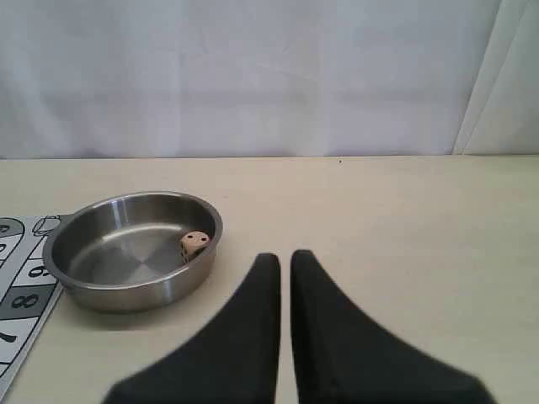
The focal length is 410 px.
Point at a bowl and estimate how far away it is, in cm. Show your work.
Location: (127, 294)
Edges: (43, 260), (217, 244)
Span in pixels = √((217 − 43)² + (260 − 244)²) = 175 px
True span ≈ 16.5 cm
Depth = focal length × true span ÷ span in pixels = 410 × 16.5 ÷ 175 = 38.7 cm
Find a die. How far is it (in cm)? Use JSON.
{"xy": [194, 246], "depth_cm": 44.3}
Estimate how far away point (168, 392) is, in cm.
5.3
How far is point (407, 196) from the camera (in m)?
0.601
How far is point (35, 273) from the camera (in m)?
0.451
